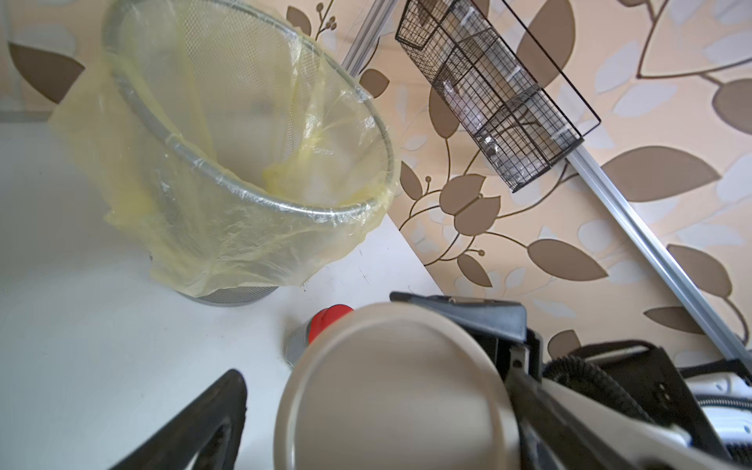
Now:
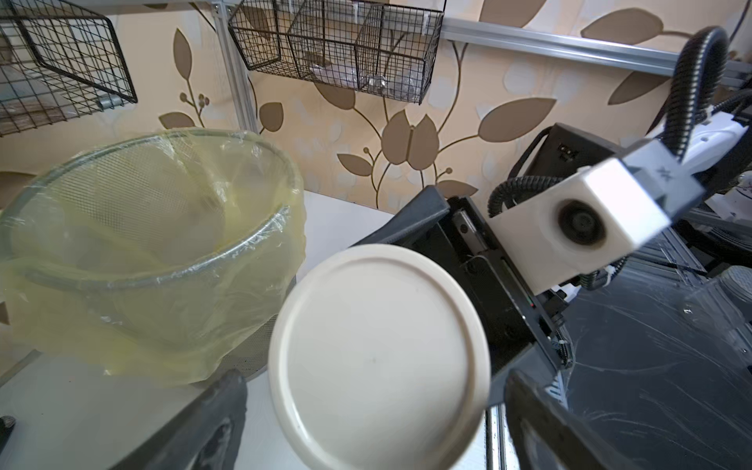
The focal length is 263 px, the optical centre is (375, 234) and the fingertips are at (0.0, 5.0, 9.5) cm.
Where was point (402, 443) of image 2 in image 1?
out of view
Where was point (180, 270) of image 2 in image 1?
[268, 199]
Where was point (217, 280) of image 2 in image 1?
[287, 230]
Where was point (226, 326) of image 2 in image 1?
[249, 264]
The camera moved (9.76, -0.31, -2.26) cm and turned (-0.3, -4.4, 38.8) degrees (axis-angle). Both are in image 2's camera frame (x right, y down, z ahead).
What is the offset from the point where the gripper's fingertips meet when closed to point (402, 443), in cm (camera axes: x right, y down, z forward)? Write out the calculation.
In image 1: out of view, so can't triangulate
Depth ≈ 9.1 cm
Right of the camera ≈ 0.9 cm
Down from the camera ≈ 6.8 cm
From the fingertips = (right, down, depth) - fingertips = (0.9, 6.8, 9.1) - (0.0, 5.0, 9.5) = (0.9, 1.8, -0.4) cm
If I closed now, would that point be between the fingertips? maybe
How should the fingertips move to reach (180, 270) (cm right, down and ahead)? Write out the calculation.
In image 1: (268, 199)
Lens distortion: small
With the camera's turn undone = (268, 199) rotated by (0.3, 4.4, -38.8) degrees = (291, 265)
Disparity in x = 291 - 180 = 111 px
Pixels from centre = 291 - 375 = -84 px
Depth = (focal length × move right - pixels from centre × move ahead) / disparity = (263 × 9.76 - (-84) × (-2.26)) / 111 = (2566.88 - 189.84) / 111 = 2377.04 / 111 = 21.4 cm
Right of the camera ≈ -15.9 cm
Down from the camera ≈ 2.7 cm
From the fingertips = (right, down, depth) - fingertips = (-15.9, 2.7, 21.4) - (0.0, 5.0, 9.5) = (-15.9, -2.3, 11.9) cm
If I closed now, would that point be between the fingertips? no
